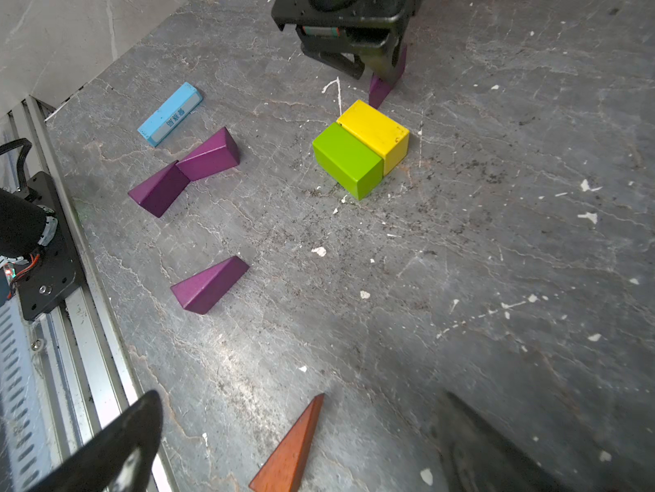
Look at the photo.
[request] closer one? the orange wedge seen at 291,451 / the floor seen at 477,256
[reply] the orange wedge
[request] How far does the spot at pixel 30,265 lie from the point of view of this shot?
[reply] 27.8cm
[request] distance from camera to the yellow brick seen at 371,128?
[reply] 24.2cm
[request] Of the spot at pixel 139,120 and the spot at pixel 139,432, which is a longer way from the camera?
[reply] the spot at pixel 139,120
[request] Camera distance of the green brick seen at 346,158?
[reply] 23.6cm
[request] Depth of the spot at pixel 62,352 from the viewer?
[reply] 24.6cm
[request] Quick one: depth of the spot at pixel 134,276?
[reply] 26.5cm
